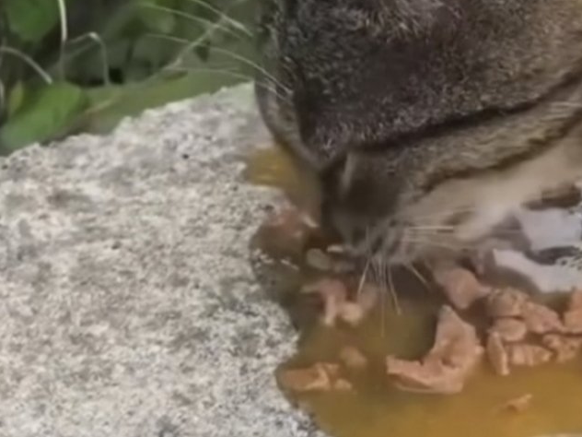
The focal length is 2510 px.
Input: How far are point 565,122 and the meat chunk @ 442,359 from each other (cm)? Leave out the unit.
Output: 6.2
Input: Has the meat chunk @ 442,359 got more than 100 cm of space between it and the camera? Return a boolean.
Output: False
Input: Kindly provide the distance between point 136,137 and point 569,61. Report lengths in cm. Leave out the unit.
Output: 13.3
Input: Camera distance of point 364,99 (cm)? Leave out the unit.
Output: 57.1
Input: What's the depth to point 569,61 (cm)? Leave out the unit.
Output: 57.3
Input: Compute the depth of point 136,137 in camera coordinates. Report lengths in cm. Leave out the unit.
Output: 65.2
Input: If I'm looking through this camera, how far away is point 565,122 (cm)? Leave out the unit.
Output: 58.0
